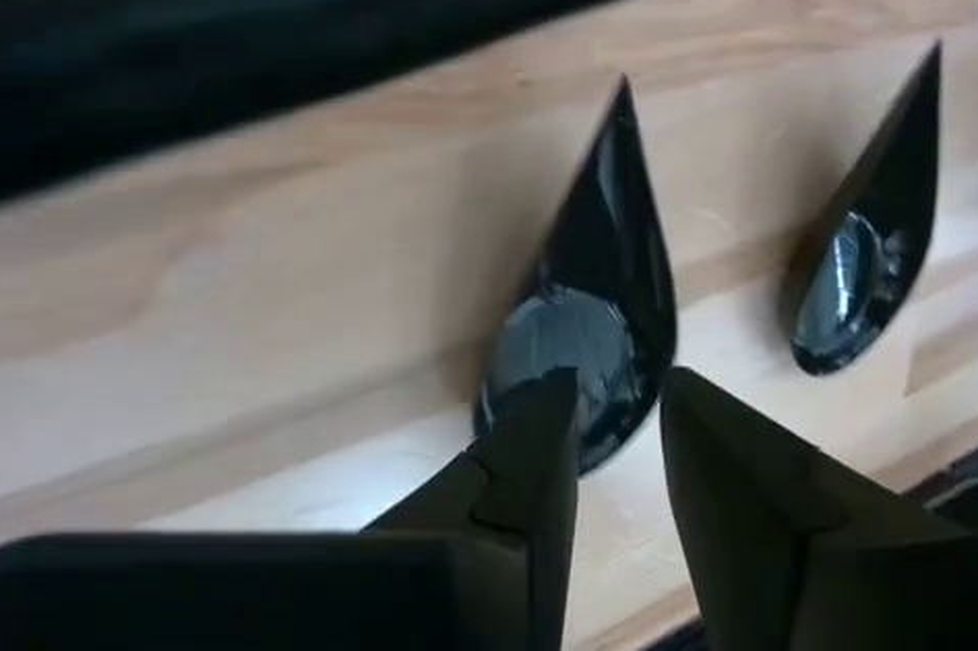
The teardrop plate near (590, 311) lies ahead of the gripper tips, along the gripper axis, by 1.3 in.
